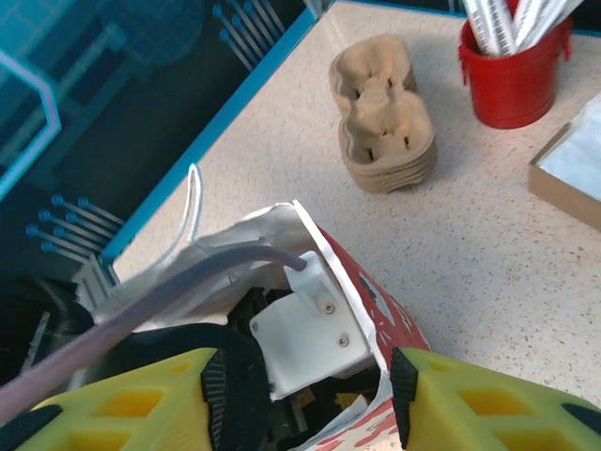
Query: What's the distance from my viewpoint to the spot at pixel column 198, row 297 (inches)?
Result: around 10.2 in
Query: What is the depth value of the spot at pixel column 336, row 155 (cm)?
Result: around 56.7 cm
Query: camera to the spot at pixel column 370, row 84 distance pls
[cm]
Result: around 51.4 cm
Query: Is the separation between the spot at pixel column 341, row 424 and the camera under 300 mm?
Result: yes
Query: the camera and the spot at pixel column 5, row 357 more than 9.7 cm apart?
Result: yes
